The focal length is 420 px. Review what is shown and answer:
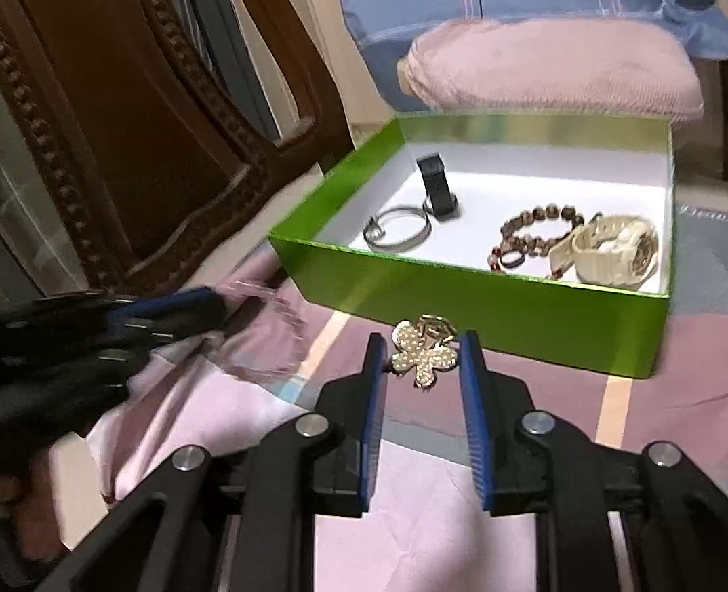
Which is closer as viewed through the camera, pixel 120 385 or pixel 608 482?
pixel 608 482

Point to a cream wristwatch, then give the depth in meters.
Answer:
[615,248], 0.227 meters

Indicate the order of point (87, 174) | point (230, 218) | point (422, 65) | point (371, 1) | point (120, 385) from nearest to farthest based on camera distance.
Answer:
point (120, 385) < point (87, 174) < point (230, 218) < point (422, 65) < point (371, 1)

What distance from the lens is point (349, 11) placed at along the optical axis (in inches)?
34.47

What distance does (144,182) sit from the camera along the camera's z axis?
29.3 centimetres

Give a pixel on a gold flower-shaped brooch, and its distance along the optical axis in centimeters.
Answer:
(423, 357), 13.2 centimeters

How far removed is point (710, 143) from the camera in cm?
78.2

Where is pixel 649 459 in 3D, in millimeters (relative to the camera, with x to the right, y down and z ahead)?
(53, 34, 62)

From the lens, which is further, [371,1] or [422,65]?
[371,1]

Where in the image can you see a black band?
(437,197)

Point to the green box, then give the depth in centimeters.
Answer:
[473, 301], 23.0 centimeters

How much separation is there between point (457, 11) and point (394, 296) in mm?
872

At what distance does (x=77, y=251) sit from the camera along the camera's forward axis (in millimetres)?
260

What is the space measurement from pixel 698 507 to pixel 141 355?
17.7 centimetres

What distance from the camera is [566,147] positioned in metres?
0.323

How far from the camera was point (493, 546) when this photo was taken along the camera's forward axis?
176 mm

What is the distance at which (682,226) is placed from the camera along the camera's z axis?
0.254m

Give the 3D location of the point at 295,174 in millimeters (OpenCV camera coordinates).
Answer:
(-69, -116, 393)

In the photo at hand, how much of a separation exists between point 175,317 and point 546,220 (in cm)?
29.0

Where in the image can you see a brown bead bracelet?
[534,233]

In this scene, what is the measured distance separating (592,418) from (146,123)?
0.374 metres

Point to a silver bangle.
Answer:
[398, 228]

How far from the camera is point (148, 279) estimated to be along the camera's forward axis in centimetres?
30.4
